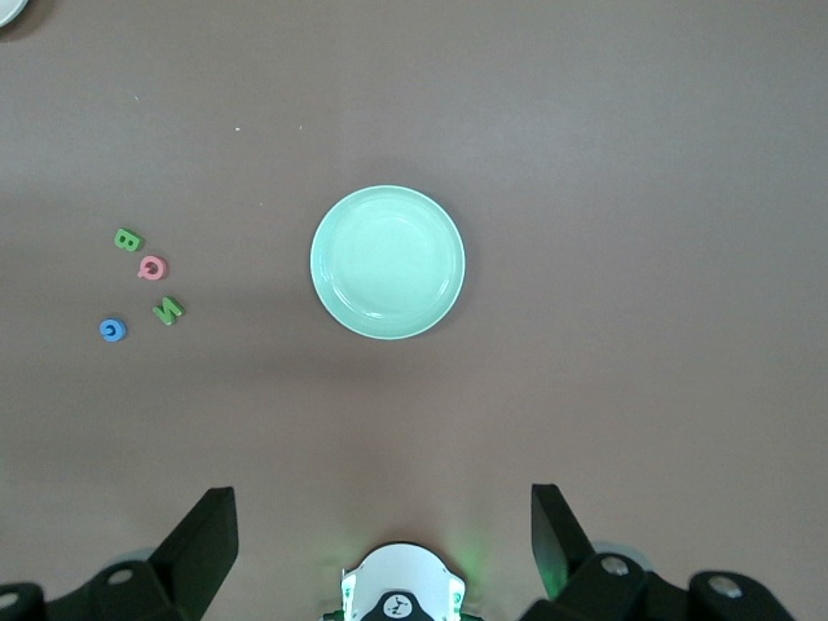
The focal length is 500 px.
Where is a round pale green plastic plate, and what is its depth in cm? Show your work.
Location: (386, 251)
Endpoints: (387, 185), (387, 339)
Size in pixels = 339 − 185 = 154 px
Physical size ≈ 19.9 cm
Distance = focal length × physical size / size in pixels = 500 × 19.9 / 154 = 64.6 cm
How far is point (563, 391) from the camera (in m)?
0.695
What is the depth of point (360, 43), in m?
0.611
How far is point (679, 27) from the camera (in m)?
0.594
